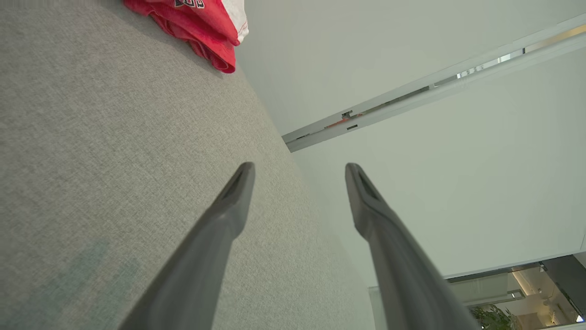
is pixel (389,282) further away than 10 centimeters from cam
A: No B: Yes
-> A
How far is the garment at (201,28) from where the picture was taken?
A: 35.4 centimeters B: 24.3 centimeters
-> B
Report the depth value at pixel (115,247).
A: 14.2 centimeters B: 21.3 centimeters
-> A
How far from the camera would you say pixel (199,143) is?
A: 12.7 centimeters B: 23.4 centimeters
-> B
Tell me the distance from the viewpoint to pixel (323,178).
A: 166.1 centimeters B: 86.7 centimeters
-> B
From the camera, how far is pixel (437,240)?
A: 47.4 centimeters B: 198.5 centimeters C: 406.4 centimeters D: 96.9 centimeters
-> D
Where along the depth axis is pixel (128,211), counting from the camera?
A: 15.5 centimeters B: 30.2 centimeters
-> A
